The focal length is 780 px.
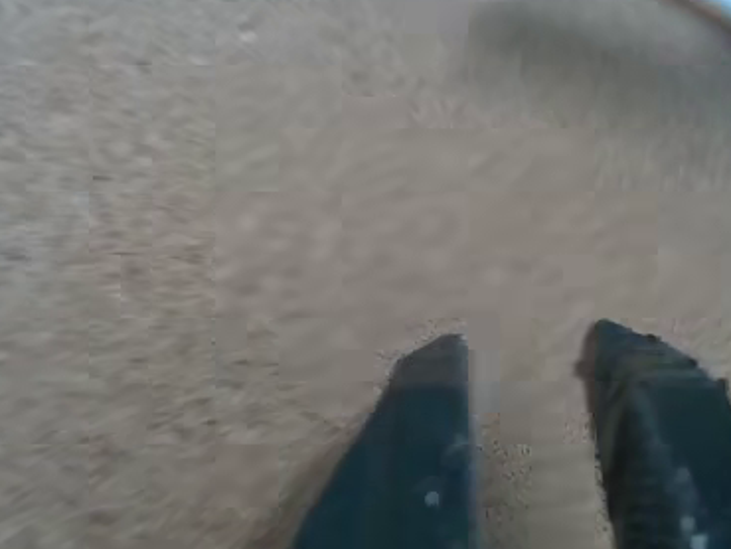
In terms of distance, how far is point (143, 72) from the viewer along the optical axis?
15.4 centimetres

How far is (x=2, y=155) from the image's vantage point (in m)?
0.130

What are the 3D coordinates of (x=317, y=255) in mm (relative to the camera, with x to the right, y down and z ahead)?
(-7, -3, 129)

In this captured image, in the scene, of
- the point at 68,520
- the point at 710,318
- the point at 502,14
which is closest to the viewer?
the point at 68,520

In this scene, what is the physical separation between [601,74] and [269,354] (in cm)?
13.5

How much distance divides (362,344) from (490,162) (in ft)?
0.200

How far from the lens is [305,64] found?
16.9cm

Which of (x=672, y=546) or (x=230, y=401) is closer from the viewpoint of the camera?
(x=672, y=546)

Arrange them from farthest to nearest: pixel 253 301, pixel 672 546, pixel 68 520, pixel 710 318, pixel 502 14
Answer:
pixel 502 14
pixel 710 318
pixel 253 301
pixel 68 520
pixel 672 546

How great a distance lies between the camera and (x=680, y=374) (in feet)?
0.250

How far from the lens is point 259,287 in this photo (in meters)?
0.121

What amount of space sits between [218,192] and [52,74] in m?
0.041

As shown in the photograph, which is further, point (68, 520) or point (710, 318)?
point (710, 318)

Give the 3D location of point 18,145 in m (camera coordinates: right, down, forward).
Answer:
(-0.055, -0.021, 0.132)

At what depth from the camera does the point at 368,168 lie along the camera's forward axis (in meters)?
0.149

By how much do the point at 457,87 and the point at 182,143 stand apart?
6.8 cm

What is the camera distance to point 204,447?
0.102m

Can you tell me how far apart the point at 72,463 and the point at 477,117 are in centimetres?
11.2

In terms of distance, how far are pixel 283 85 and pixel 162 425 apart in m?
0.083

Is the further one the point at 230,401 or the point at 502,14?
the point at 502,14

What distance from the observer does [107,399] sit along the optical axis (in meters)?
0.104

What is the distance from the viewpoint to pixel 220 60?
16.2cm

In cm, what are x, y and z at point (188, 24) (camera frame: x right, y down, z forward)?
(-3.6, -5.2, 16.9)
